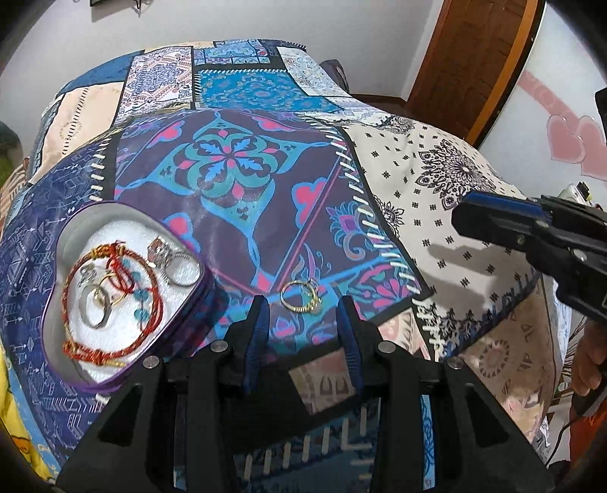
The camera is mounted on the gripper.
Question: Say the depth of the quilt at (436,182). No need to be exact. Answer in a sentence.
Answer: The distance between the camera and the quilt at (436,182) comes out to 190 mm.

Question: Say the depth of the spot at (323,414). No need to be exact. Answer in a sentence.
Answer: The distance between the camera and the spot at (323,414) comes out to 92 mm.

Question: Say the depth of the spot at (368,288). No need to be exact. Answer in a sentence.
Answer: The distance between the camera and the spot at (368,288) comes out to 143 mm.

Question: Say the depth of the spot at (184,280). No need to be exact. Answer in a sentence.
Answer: The distance between the camera and the spot at (184,280) comes out to 95 mm.

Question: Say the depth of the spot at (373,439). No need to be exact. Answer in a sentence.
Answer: The distance between the camera and the spot at (373,439) comes out to 81 mm.

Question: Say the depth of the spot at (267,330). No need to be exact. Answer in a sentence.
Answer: The distance between the camera and the spot at (267,330) comes out to 108 mm.

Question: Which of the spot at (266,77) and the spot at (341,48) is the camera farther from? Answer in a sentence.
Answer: When the spot at (266,77) and the spot at (341,48) are compared by camera distance, the farther is the spot at (341,48).

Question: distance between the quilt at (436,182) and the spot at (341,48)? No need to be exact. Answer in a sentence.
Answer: The actual distance between the quilt at (436,182) and the spot at (341,48) is close to 1599 mm.

